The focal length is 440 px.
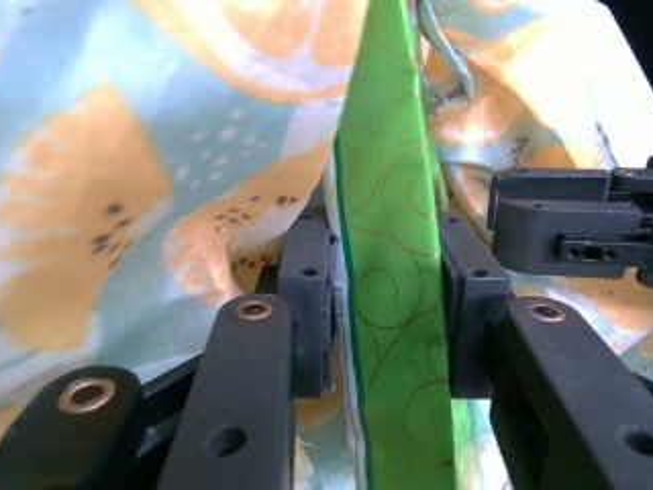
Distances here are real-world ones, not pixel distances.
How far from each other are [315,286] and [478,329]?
3.1 cm

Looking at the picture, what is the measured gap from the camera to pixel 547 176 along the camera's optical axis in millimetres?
150

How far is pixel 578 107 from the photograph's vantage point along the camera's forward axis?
6.61 inches

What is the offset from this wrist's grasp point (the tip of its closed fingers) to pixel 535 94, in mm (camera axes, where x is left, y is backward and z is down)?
(-70, -57, -52)

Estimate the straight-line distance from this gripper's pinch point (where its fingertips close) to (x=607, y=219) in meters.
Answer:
0.078

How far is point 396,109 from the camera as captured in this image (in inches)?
3.55

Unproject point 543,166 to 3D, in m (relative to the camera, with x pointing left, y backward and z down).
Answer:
(-0.086, -0.171, -0.031)

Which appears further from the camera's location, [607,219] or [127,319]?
[607,219]

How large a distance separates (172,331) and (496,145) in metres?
0.142

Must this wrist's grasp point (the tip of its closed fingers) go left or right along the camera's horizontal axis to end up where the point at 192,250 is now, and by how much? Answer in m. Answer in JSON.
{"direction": "left", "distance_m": 0.039}

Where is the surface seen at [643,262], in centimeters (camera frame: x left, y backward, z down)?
(-9.4, -12.6, 0.5)

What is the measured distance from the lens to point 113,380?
6.2 cm

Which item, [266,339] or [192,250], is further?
[192,250]

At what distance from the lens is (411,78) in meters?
0.090

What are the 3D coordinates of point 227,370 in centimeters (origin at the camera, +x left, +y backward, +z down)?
(1.3, -6.1, 1.7)

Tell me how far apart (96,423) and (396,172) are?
6.5 cm

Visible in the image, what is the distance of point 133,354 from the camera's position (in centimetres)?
9.0

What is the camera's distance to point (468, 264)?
3.22 inches

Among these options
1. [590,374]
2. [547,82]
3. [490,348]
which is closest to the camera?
[590,374]

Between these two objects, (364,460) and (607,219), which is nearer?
(364,460)

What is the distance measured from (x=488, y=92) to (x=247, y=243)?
0.123 metres

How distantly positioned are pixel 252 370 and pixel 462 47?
0.500 feet

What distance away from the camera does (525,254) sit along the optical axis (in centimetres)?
13.8

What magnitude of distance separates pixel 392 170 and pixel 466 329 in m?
0.034

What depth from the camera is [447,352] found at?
84 millimetres

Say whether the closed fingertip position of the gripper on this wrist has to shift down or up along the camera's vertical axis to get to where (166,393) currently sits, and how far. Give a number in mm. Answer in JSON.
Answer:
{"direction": "down", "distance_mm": 27}

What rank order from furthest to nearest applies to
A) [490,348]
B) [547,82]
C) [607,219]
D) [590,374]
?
[547,82] → [607,219] → [490,348] → [590,374]
